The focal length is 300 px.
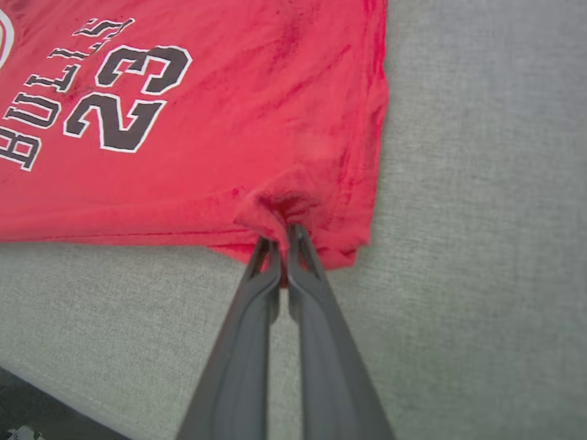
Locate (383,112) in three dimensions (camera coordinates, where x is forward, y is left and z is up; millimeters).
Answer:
(171, -51, 61)

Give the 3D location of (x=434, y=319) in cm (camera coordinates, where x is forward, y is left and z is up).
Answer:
(14.0, -6.5, -4.6)

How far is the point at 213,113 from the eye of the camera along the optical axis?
18.9 centimetres

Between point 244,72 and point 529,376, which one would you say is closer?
point 529,376

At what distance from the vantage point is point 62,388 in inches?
6.43

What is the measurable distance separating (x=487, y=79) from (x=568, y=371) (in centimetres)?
15.3

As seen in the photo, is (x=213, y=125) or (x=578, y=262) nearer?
(x=578, y=262)

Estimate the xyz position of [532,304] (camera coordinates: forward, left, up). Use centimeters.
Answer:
(13.5, -10.6, -3.7)

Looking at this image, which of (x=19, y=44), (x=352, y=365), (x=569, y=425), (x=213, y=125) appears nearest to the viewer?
(x=352, y=365)

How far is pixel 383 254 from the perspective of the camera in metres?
0.151

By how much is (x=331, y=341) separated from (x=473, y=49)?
0.205 meters

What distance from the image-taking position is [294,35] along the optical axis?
20.0 cm

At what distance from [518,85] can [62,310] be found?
0.980 ft

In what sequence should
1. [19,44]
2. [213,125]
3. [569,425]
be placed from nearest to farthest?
[569,425] < [213,125] < [19,44]

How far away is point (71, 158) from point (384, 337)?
22.7 centimetres

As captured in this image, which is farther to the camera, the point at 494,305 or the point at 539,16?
the point at 539,16

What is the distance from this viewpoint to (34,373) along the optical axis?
0.168 meters

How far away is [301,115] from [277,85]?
0.100ft

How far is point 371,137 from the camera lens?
16.5 cm

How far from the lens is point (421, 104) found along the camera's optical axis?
0.174m

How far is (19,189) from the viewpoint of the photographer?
200mm

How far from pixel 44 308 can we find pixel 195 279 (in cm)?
10.5

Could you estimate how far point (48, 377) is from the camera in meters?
0.166
